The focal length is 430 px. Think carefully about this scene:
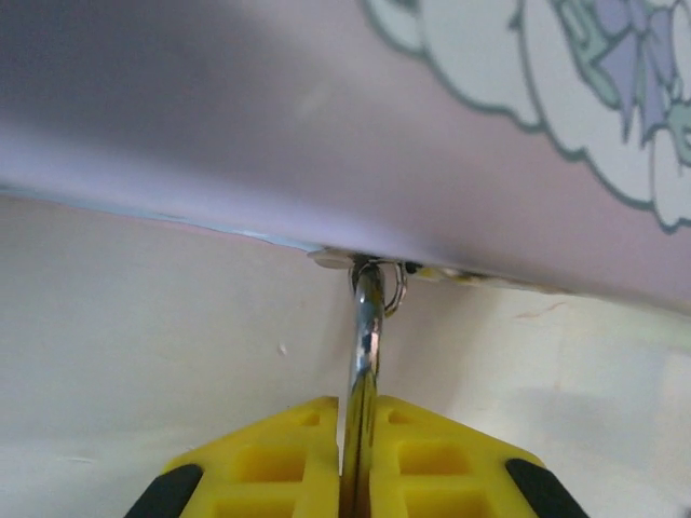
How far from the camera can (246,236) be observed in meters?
0.096

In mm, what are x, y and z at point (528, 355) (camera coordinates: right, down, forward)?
(71, 39, 165)

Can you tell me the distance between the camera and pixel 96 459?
3.17 inches

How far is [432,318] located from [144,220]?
0.087 metres

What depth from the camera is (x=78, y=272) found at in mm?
78

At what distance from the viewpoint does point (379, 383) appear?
0.121 meters

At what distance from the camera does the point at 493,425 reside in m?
0.154

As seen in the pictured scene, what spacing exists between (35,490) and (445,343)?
0.354 ft

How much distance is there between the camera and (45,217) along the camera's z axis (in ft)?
0.244

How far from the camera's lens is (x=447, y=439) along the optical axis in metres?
0.070

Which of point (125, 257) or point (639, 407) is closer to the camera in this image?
point (125, 257)

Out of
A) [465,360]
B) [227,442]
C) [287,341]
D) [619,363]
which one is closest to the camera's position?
[227,442]

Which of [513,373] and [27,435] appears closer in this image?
[27,435]

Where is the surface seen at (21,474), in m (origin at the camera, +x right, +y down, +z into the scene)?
(-0.057, 0.038, 0.074)

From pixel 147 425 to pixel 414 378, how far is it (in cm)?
7.5

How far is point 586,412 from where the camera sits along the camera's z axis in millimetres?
197

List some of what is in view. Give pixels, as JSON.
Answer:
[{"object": "small hasp ring", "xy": [398, 289]}, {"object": "box", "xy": [324, 130]}]

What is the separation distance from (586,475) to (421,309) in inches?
5.71
